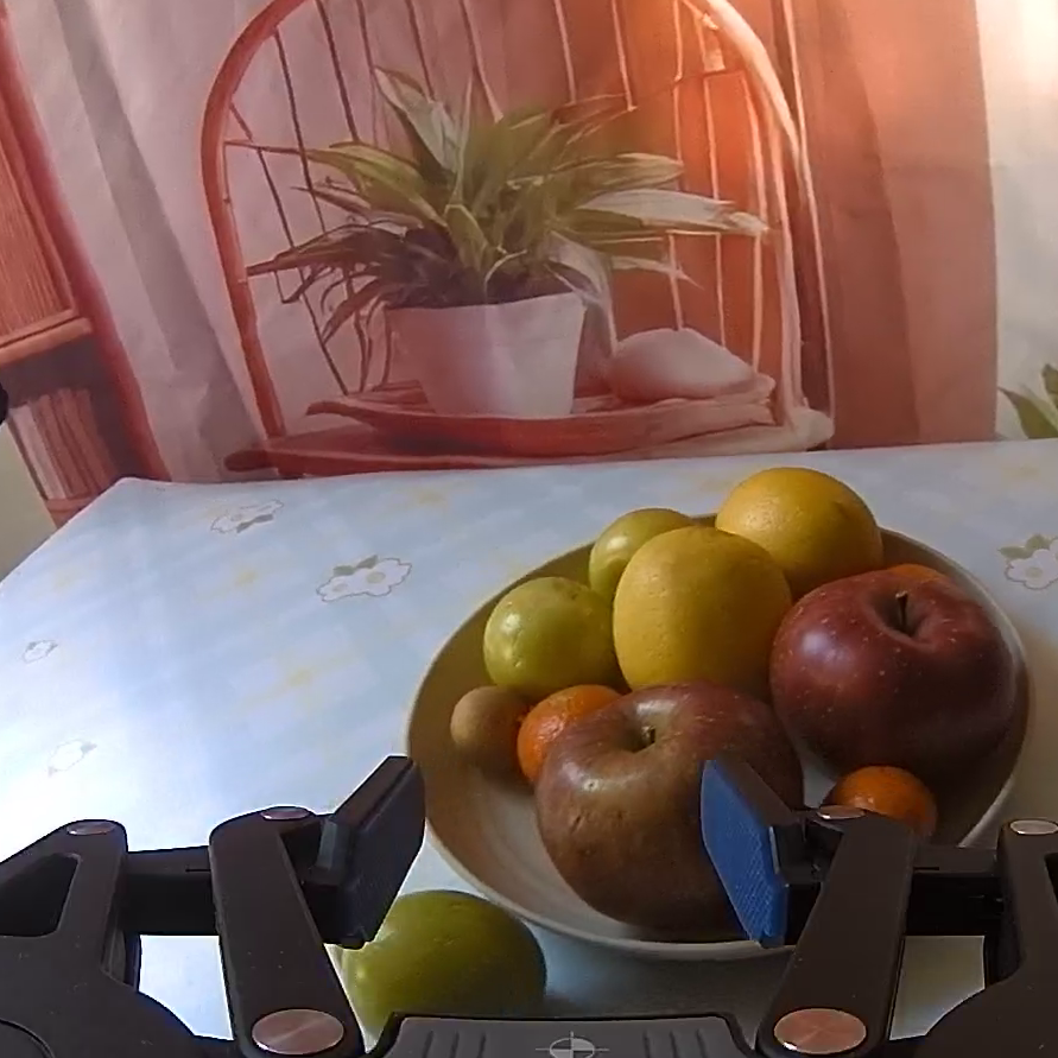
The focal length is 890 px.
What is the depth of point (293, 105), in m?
0.497
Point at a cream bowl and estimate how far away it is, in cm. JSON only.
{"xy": [473, 834], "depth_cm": 25.1}
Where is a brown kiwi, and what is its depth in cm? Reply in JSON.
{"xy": [491, 727], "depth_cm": 27.0}
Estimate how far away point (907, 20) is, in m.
0.390
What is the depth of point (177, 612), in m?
0.425
